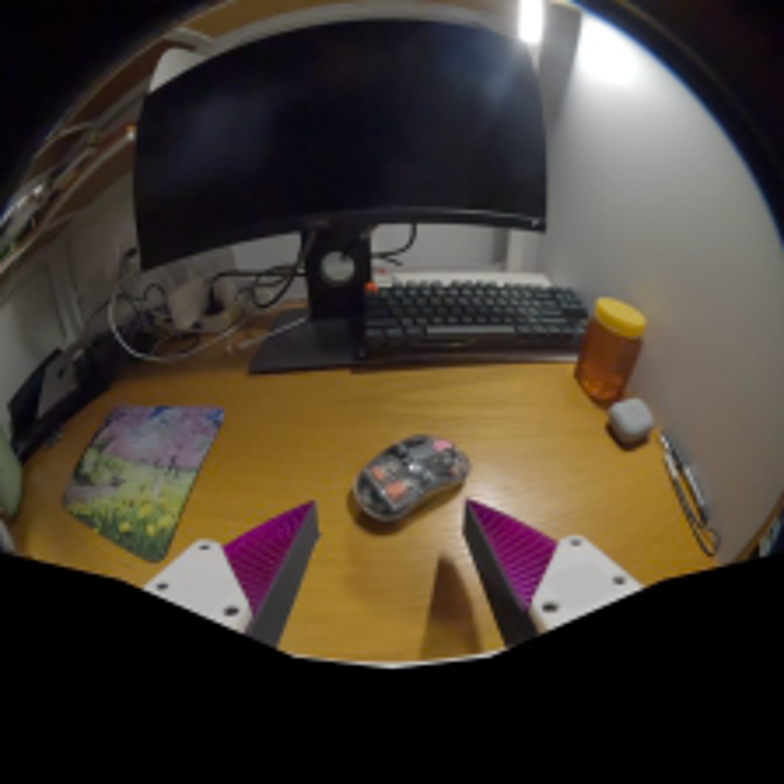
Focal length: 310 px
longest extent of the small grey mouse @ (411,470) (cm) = 9
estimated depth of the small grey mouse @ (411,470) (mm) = 234
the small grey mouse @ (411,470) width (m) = 0.05
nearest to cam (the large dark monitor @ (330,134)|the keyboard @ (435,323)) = large dark monitor
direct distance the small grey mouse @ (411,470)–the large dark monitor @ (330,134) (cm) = 35
